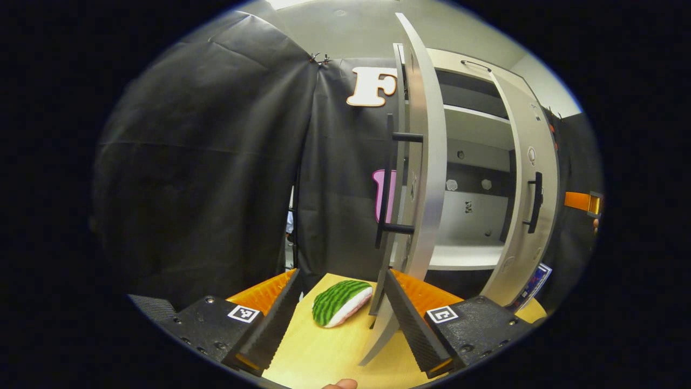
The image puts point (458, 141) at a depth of 521 millimeters.
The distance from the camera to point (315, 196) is 731 millimeters.
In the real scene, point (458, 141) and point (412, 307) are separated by 670 millimeters, point to point.
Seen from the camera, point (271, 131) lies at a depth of 515 millimeters.
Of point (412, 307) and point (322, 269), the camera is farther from point (322, 269).
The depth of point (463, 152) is 521 millimeters.
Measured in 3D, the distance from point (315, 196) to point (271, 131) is 355 millimeters.
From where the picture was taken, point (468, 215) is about 530 millimeters away.
